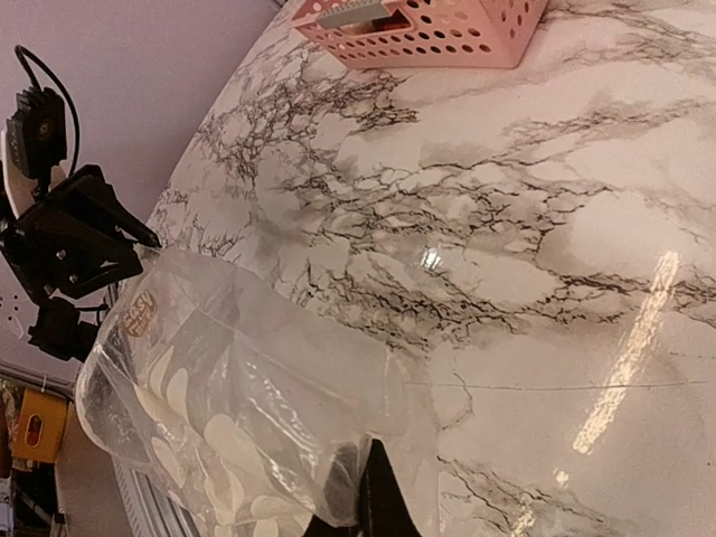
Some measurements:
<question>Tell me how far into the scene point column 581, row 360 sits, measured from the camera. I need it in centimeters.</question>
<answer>14.3 centimeters.</answer>
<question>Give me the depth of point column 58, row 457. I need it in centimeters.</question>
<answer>68.3 centimeters.</answer>
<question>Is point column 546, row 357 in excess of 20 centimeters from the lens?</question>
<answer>No.</answer>
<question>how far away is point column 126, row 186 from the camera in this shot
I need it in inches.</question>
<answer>26.7 inches.</answer>
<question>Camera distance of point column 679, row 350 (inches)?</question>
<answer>4.5 inches.</answer>
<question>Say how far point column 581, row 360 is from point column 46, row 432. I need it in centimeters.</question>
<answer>101.7 centimeters.</answer>
